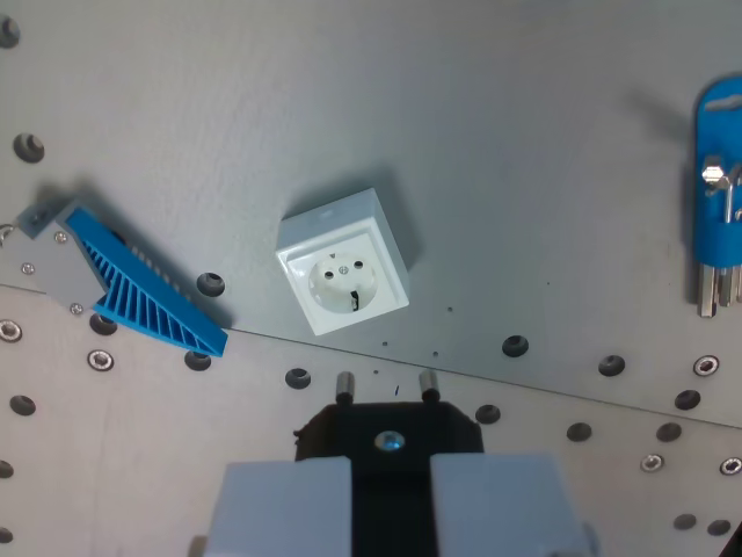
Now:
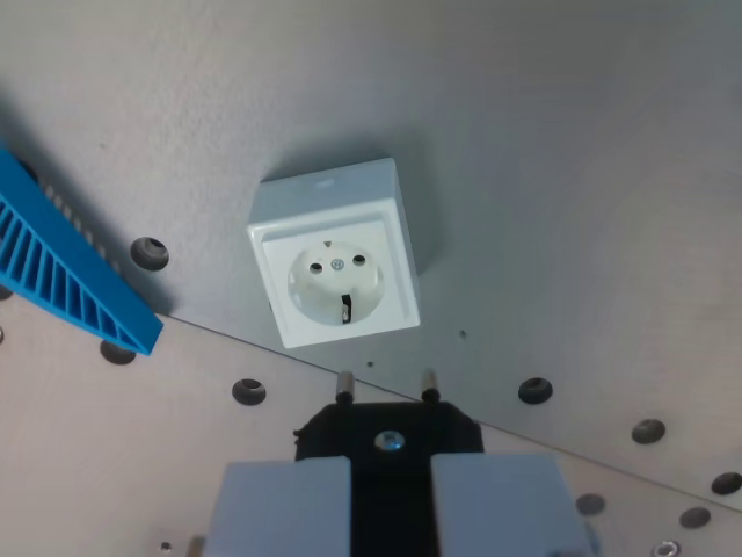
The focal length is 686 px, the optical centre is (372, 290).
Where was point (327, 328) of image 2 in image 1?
[343, 316]
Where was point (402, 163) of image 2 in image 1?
[381, 190]
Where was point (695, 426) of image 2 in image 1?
[647, 356]
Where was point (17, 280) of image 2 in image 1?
[122, 315]
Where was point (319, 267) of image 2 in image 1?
[331, 274]
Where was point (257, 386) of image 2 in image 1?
[304, 374]
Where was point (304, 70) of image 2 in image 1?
[299, 137]
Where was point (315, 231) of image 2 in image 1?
[323, 248]
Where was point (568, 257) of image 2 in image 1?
[517, 239]
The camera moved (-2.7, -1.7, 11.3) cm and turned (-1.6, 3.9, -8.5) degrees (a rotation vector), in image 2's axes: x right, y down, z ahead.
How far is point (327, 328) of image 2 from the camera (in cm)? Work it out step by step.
Match in image 1: (343, 316)
Lens distortion: small
Without the rotation = (343, 316) rotated by (1.6, -3.9, 8.5) degrees = (294, 289)
Parallax in y = 289 - 328 = -39 px
Pixels from centre = 289 - 290 = -1 px
Depth = (focal length * move down - pixels from centre * move ahead) / parallax = (686 * (-1.7) - (-1) * 11.3) / (-39) = (-1166.2 - (-11.3)) / (-39) = -1154.9 / (-39) = 29.6 cm
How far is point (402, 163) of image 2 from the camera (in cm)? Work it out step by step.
Match in image 1: (381, 190)
Lens distortion: small
Without the rotation = (381, 190) rotated by (1.6, -3.9, 8.5) degrees = (351, 169)
Parallax in x = 351 - 402 = -51 px
Pixels from centre = 351 - 372 = -21 px
Depth = (focal length * move right - pixels from centre * move ahead) / parallax = (686 * (-2.7) - (-21) * 11.3) / (-51) = (-1852.2 - (-237.3)) / (-51) = -1614.9 / (-51) = 31.7 cm
